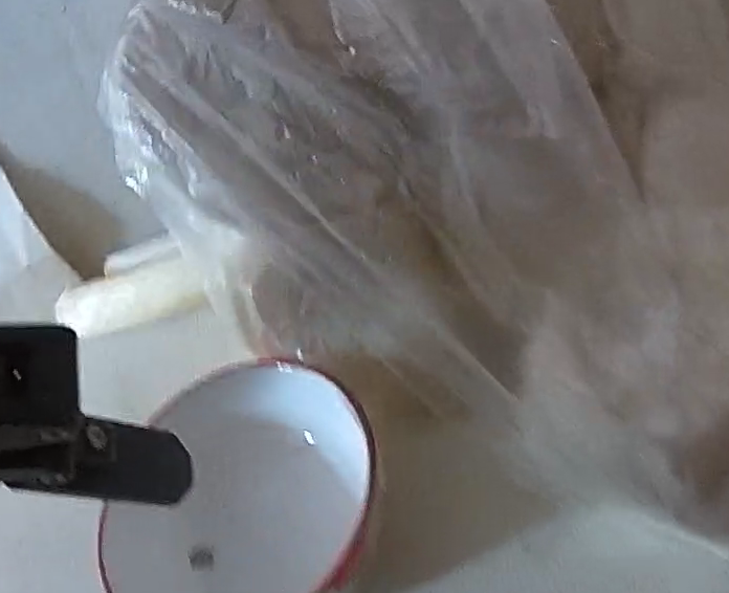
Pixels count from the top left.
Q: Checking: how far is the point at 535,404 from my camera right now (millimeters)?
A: 156 mm
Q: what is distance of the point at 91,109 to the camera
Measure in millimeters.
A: 271 mm
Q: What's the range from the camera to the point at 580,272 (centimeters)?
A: 13.0 cm
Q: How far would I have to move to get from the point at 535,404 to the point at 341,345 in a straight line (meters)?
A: 0.071 m
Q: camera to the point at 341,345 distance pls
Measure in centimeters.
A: 21.2 cm
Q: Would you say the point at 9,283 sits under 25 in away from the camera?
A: yes
